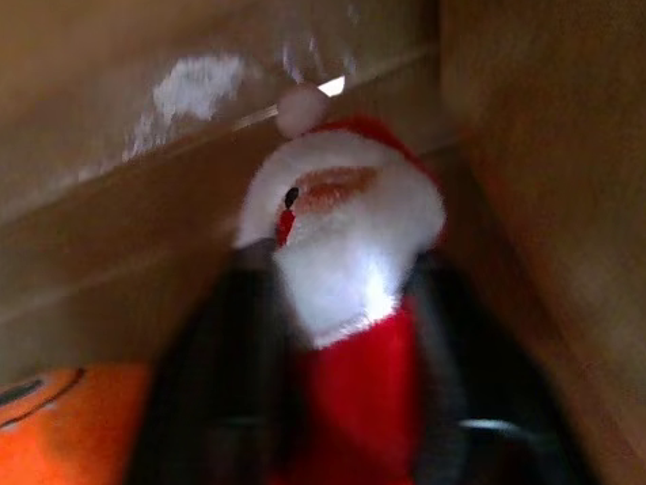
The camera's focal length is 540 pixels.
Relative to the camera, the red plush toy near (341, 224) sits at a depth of 0.083 meters.
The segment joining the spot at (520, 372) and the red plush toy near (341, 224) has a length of 0.032 meters.
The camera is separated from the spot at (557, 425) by 0.064 meters.
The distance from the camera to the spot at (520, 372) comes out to 0.071 meters.
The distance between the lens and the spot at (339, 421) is 0.082 meters.
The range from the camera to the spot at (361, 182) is 0.090 meters.
